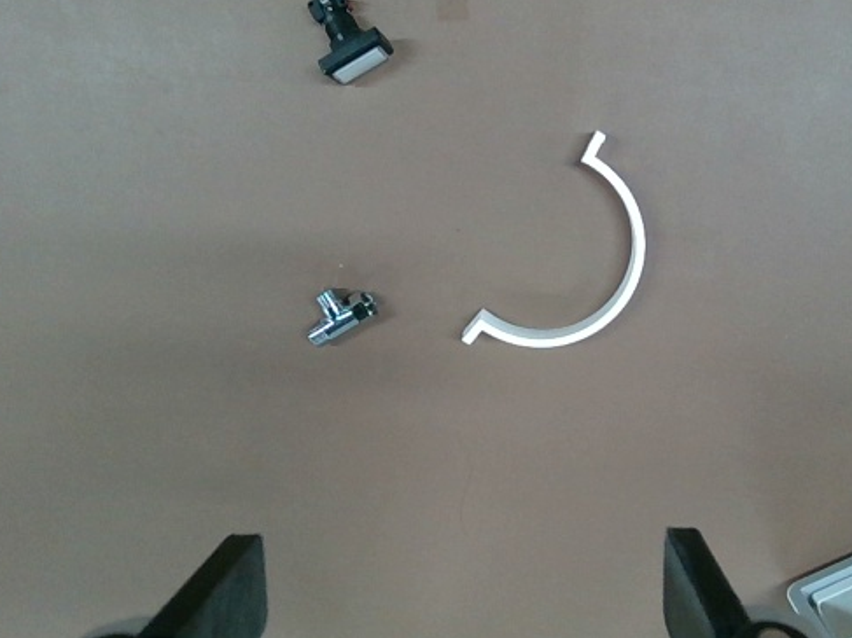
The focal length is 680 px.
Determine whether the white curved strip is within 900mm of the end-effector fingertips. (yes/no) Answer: Yes.
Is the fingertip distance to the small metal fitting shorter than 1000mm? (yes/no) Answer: Yes.
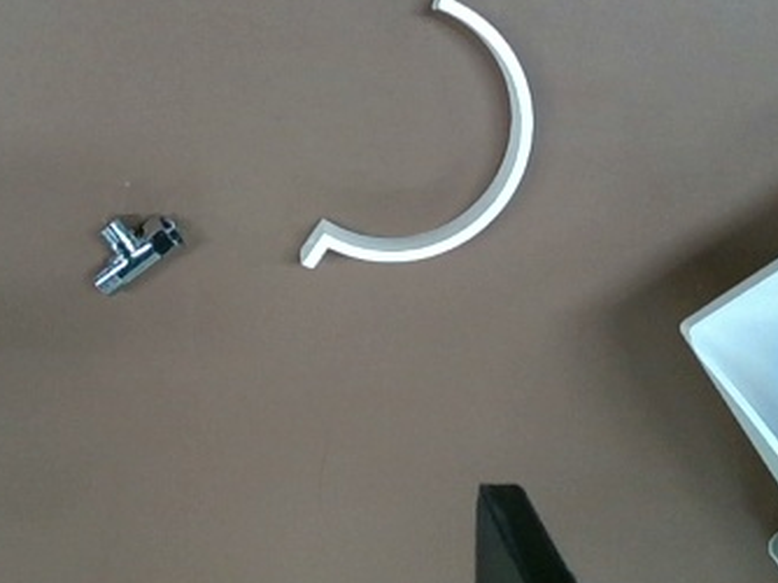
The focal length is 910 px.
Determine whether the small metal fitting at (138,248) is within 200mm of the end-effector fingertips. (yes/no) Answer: No.
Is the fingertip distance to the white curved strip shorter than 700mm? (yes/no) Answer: Yes.
